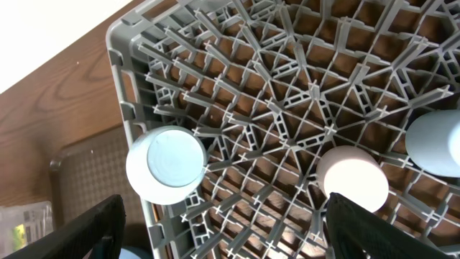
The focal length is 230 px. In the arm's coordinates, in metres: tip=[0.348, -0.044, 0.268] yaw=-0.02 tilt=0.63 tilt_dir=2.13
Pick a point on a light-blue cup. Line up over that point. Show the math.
Light-blue cup: pixel (433, 132)
Where the gripper would land: (296, 167)
Error right in the picture: about 0.140 m
Error up in the picture: about 0.045 m
Picture right, in the arm's axes = (cos(yaw), sin(yaw)) = (cos(-0.02), sin(-0.02)) = (1.000, -0.020)
Picture up, in the arm's axes = (-sin(yaw), cos(yaw)) = (0.020, 1.000)
Move = error right * picture right + error up * picture up = 0.140 * (1.000, -0.020) + 0.045 * (0.020, 1.000) = (0.141, 0.042) m
Goal = tip + move = (0.348, -0.044) + (0.141, 0.042) = (0.489, -0.002) m
Distance to move = sqrt(0.141^2 + 0.042^2) = 0.147 m
Lined up before moving (within 0.02 m)? 0.147 >= 0.02, so no
